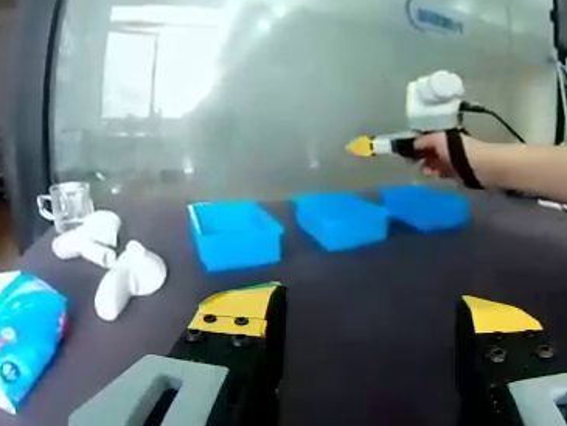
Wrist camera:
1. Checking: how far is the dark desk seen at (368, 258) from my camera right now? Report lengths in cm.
47.5 centimeters.
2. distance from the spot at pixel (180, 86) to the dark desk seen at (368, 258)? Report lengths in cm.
53.5 centimeters.
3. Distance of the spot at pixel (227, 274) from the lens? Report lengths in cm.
43.7 centimeters.
